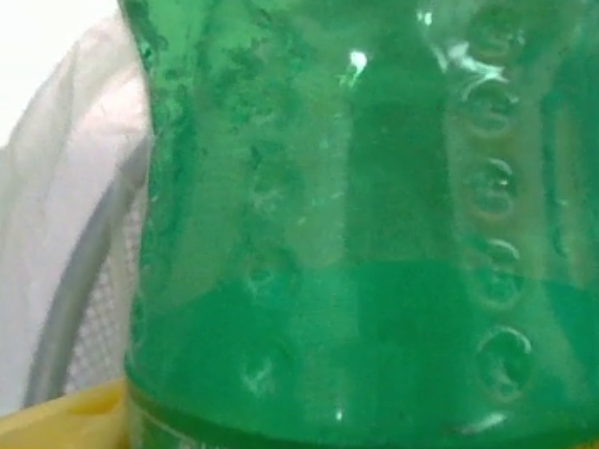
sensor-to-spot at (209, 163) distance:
7 cm
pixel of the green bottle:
(384, 140)
